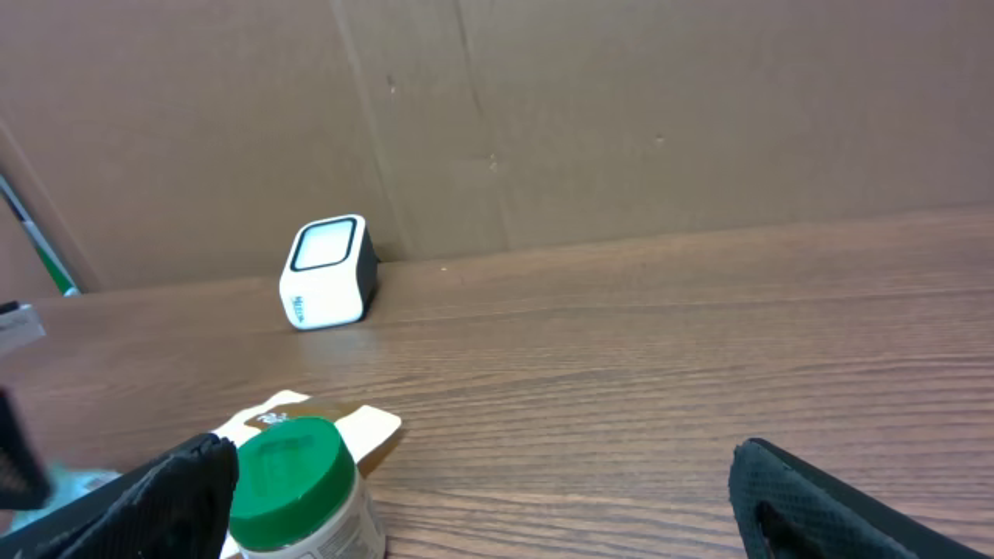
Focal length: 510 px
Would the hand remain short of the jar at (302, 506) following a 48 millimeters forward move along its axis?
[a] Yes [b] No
a
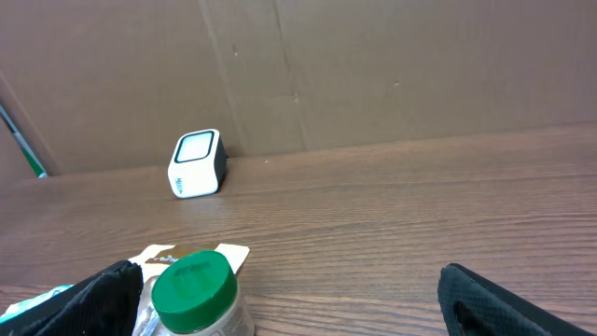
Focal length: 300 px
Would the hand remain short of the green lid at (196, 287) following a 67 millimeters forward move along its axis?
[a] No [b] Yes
b
